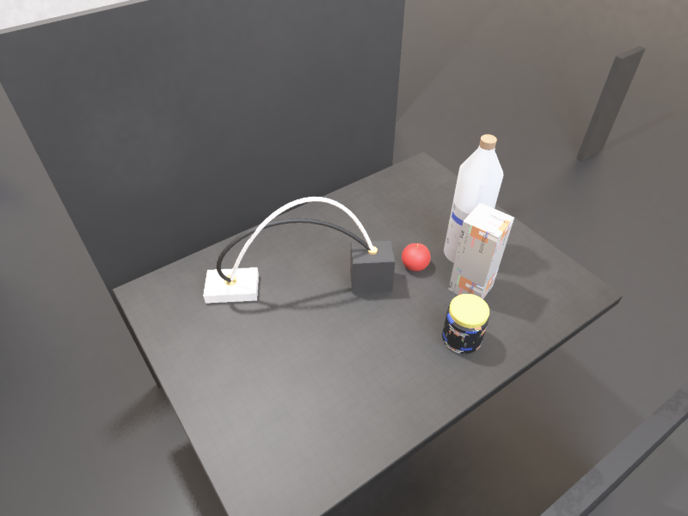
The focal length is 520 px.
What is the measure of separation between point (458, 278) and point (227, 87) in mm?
669

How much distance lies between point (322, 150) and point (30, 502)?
1.27 m

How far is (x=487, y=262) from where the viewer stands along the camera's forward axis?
1.02 meters

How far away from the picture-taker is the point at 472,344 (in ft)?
3.28

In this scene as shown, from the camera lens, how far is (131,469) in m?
1.50

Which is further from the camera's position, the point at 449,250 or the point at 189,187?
the point at 189,187

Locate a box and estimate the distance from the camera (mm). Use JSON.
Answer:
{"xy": [480, 251], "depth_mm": 1013}

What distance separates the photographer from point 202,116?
118.3cm

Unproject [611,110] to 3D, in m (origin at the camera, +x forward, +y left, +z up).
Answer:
(2.371, -1.220, 0.674)

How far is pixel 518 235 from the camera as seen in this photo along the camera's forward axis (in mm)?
1260

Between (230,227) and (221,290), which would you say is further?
(230,227)

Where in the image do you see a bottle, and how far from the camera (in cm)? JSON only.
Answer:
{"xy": [474, 189], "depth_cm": 103.6}

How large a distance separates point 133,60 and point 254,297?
0.53 metres

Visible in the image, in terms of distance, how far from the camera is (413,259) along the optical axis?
3.740ft

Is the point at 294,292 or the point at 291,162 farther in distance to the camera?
the point at 291,162

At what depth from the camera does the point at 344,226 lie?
4.212ft

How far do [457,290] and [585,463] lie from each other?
2.615 feet

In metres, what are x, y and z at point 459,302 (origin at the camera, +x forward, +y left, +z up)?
(0.990, -0.221, -0.084)

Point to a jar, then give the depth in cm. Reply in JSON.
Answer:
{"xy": [465, 323], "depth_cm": 95.8}

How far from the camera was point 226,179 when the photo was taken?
4.367 feet
